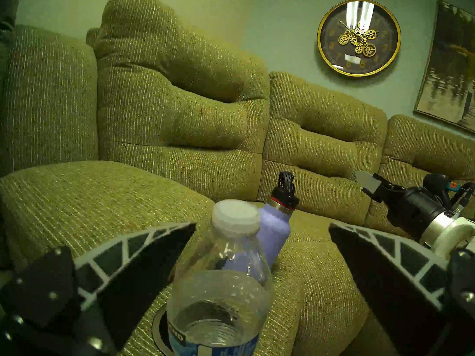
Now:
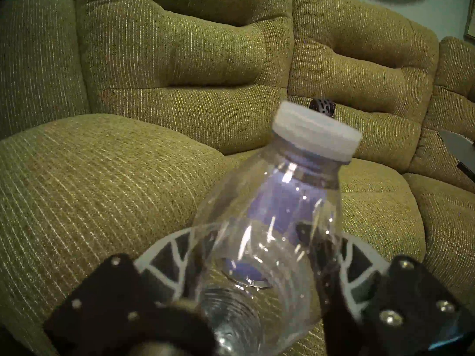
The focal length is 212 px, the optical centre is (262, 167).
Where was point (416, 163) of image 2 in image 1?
[370, 219]
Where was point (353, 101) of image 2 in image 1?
[315, 167]
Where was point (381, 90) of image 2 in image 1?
[337, 159]
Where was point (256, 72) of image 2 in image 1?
[238, 140]
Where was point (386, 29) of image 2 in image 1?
[343, 111]
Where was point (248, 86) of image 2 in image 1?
[231, 151]
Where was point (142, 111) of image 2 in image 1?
[146, 163]
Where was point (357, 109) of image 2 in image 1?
[318, 174]
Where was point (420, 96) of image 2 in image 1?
[370, 165]
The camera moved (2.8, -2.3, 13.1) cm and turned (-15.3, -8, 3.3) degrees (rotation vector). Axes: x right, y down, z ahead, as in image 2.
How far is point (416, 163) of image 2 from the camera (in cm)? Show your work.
Same point in image 1: (370, 219)
Lens distortion: too large to triangulate
Estimated depth ≈ 89.1 cm
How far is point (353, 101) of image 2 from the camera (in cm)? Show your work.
Same point in image 1: (315, 167)
Lens distortion: small
Without the rotation = (315, 167) rotated by (15.3, 8, -3.3) degrees = (349, 103)
Shift in x = 349 - 353 = -4 px, too small to triangulate
Estimated depth ≈ 84.5 cm
